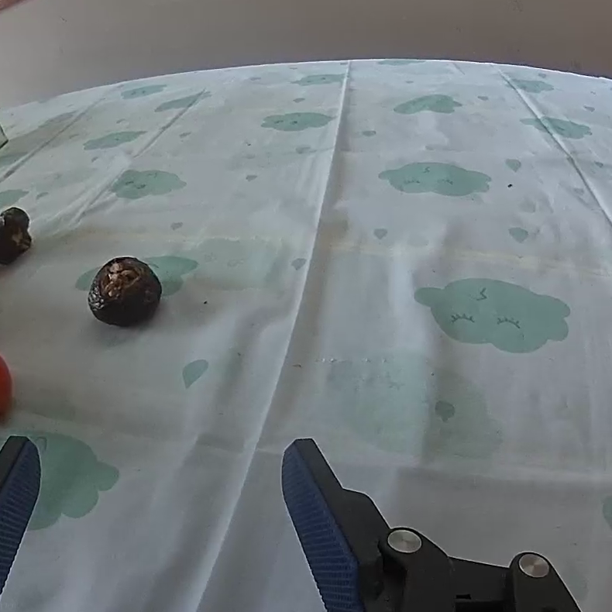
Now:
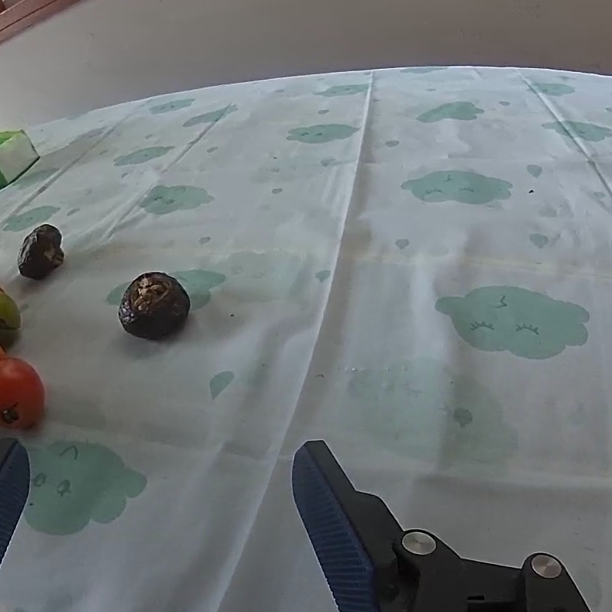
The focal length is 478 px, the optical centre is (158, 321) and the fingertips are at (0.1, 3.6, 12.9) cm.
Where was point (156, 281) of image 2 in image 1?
[127, 266]
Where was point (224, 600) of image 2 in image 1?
[203, 599]
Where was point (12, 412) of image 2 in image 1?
out of view
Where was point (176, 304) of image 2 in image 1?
[147, 291]
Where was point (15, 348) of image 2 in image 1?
out of view
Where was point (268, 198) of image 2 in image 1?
[242, 185]
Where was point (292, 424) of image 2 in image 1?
[269, 416]
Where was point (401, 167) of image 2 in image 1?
[379, 157]
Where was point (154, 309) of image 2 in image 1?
[125, 295]
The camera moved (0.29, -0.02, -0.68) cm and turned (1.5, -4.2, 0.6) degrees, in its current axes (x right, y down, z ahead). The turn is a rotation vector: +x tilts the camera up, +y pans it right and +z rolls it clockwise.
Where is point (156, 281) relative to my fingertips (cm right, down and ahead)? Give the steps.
Match in image 1: (127, 266)
Lens distortion: small
Corrected for the turn = (127, 266) rotated by (-1.5, 4.2, -0.6) degrees = (162, 279)
Shift in x = 162 - 156 = 6 px, too small to triangulate
Depth ~ 23.8 cm
Right of the camera = (x - centre x) * depth / focal length = (156 - 158) * 23.8 / 478 = -0.1 cm
Down from the camera = (y - centre y) * depth / focal length = (281 - 321) * 23.8 / 478 = -2.0 cm
Offset = (right, down, depth) - fingertips = (-0.1, -2.0, 23.8) - (0.1, 3.6, 12.9) = (-0.2, -5.6, 10.9) cm
Between the fingers? no
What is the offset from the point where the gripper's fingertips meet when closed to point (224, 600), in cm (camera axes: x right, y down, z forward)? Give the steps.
Match in image 1: (203, 599)
Lens distortion: too large to triangulate
Depth ~ 12.7 cm
Right of the camera ~ 2.0 cm
Down from the camera ~ 8.5 cm
Offset = (right, down, depth) - fingertips = (2.0, 8.5, 12.7) - (0.1, 3.6, 12.9) = (1.9, 4.9, -0.2) cm
Between the fingers? no
